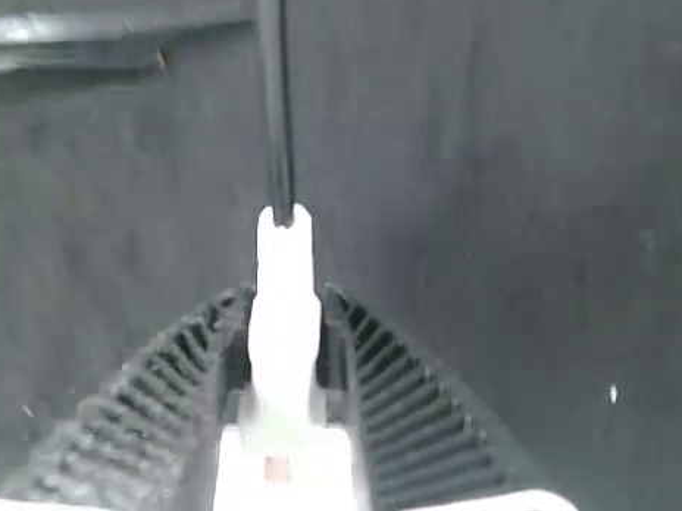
[INFO] the spot at (x=202, y=278)/the spot at (x=462, y=477) farther from lens: The spot at (x=202, y=278)
[INFO] depth of the spot at (x=343, y=12): 0.166 metres
[INFO] straight-line distance the spot at (x=629, y=250) to the spot at (x=462, y=477): 0.096 metres
[INFO] the spot at (x=343, y=12) distance from the spot at (x=618, y=181): 0.080 metres
[INFO] camera-to-spot at (x=629, y=250) distance: 0.161 metres
[INFO] 3D dist the spot at (x=202, y=278) to the spot at (x=598, y=253): 0.099 metres
[INFO] the spot at (x=598, y=253) depth: 0.162 metres
